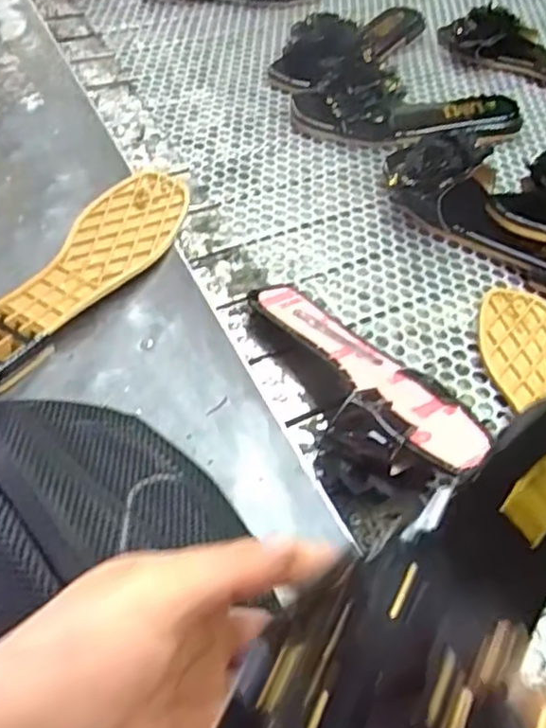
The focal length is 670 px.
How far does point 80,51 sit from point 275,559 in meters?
0.802

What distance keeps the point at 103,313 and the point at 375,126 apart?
1.196 ft

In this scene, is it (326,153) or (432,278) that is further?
(326,153)

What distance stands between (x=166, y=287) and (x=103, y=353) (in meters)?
0.080

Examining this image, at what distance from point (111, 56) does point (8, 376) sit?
0.539m

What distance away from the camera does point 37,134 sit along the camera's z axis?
2.244 feet

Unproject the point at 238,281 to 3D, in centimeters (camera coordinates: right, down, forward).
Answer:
(-3.0, -7.4, 60.1)

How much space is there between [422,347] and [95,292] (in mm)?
267

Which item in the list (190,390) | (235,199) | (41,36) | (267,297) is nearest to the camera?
(190,390)

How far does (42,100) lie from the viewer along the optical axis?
728mm

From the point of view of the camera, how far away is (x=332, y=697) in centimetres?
18.8

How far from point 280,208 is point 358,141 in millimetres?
135

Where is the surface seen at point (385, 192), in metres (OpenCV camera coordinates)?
(0.116, -0.177, 0.681)

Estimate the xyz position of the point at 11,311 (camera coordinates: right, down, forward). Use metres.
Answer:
(-0.197, -0.040, 0.521)

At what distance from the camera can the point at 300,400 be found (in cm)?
52.1

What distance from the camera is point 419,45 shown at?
2.872ft

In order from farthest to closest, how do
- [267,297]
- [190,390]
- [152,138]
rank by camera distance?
[152,138]
[267,297]
[190,390]

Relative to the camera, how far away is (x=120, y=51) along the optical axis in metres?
0.865

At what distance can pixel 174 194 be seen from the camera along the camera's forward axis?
0.611 m

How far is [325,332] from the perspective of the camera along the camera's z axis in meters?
0.537

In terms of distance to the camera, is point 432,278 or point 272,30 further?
point 272,30

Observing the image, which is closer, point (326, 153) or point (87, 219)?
point (87, 219)

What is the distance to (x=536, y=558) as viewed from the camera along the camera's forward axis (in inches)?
10.07
